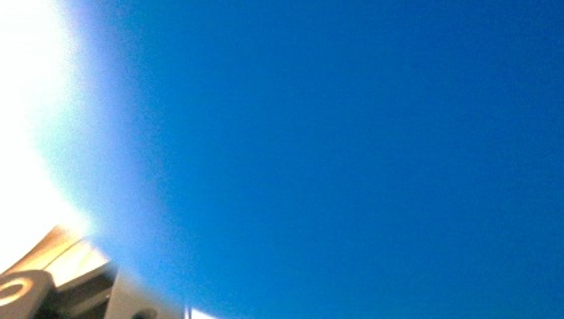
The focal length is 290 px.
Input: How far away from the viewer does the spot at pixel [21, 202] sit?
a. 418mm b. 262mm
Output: b. 262mm
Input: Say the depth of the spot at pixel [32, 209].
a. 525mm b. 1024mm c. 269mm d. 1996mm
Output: c. 269mm
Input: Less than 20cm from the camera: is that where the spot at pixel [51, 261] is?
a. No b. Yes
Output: a. No
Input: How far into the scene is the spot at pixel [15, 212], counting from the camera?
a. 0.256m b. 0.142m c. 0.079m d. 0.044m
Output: a. 0.256m
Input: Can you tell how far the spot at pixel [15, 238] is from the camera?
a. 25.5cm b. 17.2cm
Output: a. 25.5cm
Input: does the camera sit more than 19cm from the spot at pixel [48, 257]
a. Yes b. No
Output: a. Yes
